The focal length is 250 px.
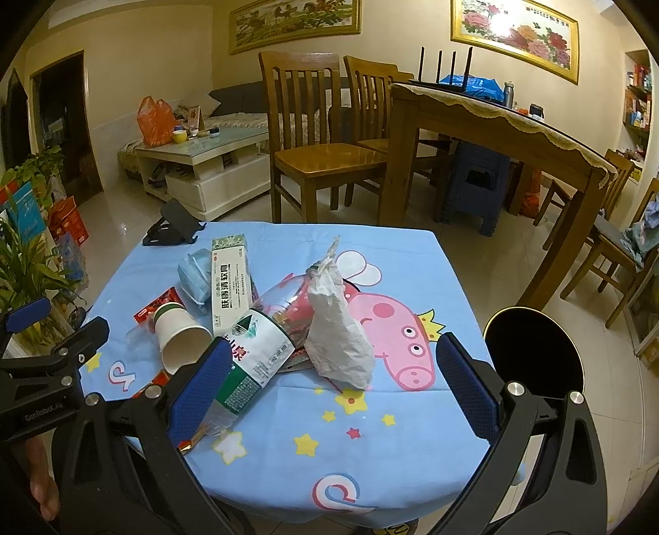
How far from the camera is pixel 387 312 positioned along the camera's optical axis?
33.8cm

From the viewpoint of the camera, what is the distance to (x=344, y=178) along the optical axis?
907mm

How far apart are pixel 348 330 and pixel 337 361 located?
35 mm

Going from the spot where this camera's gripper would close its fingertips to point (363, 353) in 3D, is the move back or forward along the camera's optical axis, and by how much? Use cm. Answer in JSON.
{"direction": "forward", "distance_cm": 10.6}

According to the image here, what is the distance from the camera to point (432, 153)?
119.6 cm

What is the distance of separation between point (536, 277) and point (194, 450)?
1.19 m

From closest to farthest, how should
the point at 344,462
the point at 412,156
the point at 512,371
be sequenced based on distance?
the point at 344,462
the point at 512,371
the point at 412,156

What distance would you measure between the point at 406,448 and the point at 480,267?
1.24 meters

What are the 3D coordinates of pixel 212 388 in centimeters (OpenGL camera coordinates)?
(-4.8, -4.9, -8.4)

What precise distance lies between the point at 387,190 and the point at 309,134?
0.54m

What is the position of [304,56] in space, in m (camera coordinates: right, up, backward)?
(-0.136, 1.008, -0.909)

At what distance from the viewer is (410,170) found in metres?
0.86

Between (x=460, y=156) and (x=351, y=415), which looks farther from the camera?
(x=460, y=156)

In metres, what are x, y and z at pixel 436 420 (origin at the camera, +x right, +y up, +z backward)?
(0.109, -0.164, -0.212)

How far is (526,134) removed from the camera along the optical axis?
0.54m

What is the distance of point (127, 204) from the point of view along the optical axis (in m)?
1.71

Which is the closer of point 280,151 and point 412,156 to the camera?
point 412,156

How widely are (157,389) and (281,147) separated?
1243 mm

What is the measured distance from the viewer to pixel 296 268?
399 millimetres

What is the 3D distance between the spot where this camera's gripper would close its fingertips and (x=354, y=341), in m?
0.11

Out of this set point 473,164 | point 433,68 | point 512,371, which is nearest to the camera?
point 512,371

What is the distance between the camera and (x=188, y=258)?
0.34 metres

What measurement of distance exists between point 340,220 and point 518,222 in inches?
58.51

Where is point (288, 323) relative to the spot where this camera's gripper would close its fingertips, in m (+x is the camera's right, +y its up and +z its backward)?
(-0.043, -0.020, -0.109)

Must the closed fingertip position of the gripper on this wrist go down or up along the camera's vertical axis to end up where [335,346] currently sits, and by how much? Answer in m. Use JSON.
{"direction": "down", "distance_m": 0.044}

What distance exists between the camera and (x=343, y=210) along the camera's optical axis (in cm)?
152.3
